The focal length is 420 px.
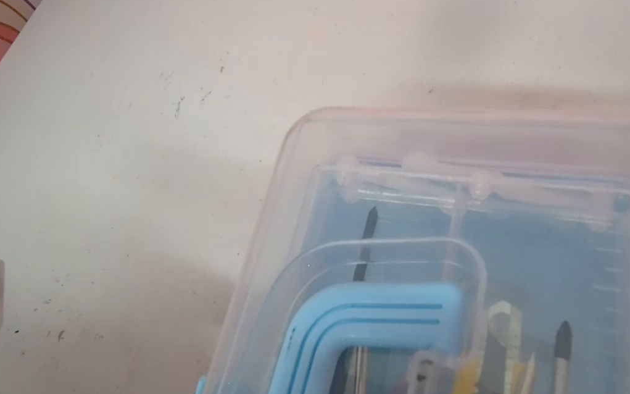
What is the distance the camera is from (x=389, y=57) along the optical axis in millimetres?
333

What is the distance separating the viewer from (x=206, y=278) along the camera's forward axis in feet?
0.990

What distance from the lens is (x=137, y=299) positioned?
0.315m

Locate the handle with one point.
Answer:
(376, 314)

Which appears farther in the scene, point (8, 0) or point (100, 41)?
point (8, 0)

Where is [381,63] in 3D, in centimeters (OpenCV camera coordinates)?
(5.4, -9.8, 33.4)

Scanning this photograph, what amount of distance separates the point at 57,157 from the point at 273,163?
23.7 centimetres

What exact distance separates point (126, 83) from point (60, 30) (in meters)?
0.170

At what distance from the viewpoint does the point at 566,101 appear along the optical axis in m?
0.265

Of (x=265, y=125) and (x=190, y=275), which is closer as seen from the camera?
(x=190, y=275)

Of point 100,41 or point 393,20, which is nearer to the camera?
point 393,20

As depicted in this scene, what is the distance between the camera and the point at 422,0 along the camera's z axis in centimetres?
34.9

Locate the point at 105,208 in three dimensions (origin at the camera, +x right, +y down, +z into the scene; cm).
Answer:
(-17.8, 1.1, 37.0)

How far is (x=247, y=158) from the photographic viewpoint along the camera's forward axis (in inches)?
13.33

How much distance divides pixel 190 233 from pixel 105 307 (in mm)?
83

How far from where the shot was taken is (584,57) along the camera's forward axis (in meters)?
0.274

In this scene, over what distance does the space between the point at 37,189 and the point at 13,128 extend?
0.107 meters

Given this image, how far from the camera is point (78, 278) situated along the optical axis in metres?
0.345
